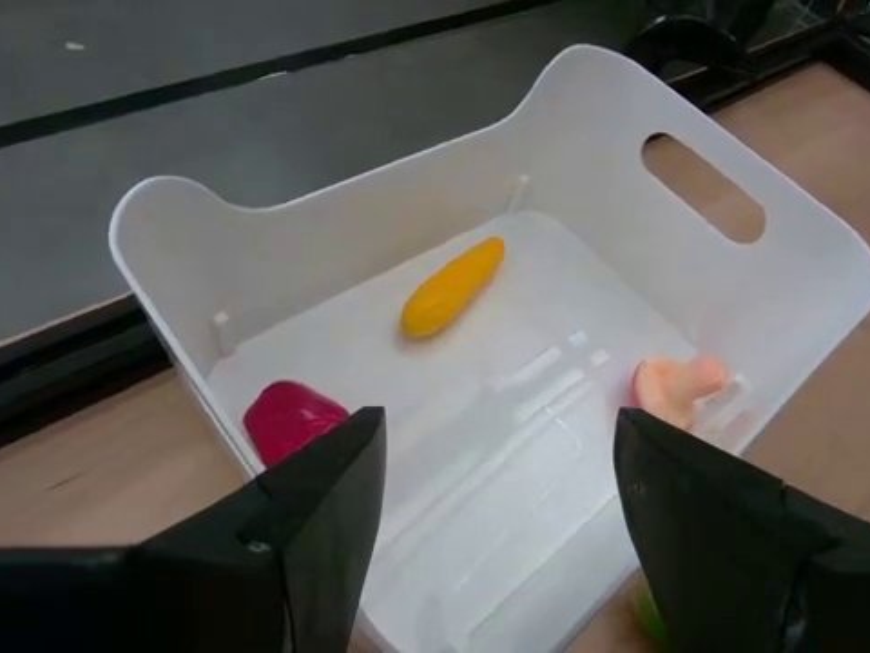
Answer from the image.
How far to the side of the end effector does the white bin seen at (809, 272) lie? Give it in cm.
Should be 11 cm right.

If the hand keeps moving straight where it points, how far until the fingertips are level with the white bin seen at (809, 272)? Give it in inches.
4 in from the fingertips.

